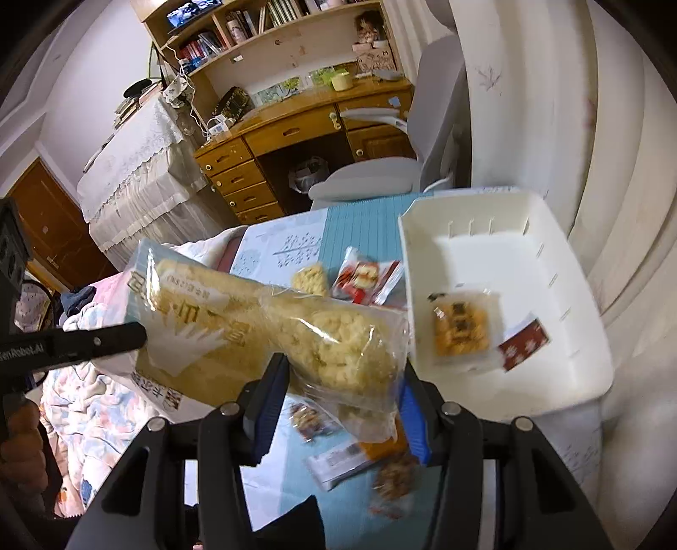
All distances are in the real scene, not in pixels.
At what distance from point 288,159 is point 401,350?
176.7 centimetres

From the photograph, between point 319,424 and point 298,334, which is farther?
point 319,424

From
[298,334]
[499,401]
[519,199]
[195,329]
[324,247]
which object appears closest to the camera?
[298,334]

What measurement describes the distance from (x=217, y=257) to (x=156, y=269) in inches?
26.89

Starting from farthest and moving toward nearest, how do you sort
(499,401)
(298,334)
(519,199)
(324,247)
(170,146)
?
(170,146)
(324,247)
(519,199)
(499,401)
(298,334)

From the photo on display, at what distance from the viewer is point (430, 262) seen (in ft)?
1.34

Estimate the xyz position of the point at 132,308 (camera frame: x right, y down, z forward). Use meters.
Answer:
(-0.151, 0.013, 0.145)

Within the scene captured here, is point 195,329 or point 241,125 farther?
point 241,125

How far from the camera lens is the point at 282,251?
0.54m

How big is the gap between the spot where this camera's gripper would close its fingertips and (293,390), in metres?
0.03

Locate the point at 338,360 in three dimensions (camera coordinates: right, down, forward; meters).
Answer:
(0.000, 0.028, 0.101)

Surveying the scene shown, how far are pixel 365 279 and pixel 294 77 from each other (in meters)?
1.62

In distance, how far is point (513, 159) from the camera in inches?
15.67

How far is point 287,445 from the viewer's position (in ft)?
1.04

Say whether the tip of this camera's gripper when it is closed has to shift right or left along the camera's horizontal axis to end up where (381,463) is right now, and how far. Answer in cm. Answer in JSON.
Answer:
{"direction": "right", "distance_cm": 5.2}

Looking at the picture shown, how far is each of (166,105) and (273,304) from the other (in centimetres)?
169.2

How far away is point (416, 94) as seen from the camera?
68.6cm

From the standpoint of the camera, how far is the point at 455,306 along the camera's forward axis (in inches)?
12.16

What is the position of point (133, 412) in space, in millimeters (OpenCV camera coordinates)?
(-666, 393, 570)

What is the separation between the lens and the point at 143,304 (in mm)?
148

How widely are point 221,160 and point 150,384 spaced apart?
1.44 m

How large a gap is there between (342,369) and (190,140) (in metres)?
1.71

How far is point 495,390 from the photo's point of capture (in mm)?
276

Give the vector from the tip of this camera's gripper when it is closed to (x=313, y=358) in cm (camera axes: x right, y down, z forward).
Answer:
(-1.2, -0.8, -2.0)

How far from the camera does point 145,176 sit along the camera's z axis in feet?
3.89

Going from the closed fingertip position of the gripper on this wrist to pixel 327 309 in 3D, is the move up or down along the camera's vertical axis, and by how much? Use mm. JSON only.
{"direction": "up", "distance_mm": 28}

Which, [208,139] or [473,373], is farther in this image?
[208,139]
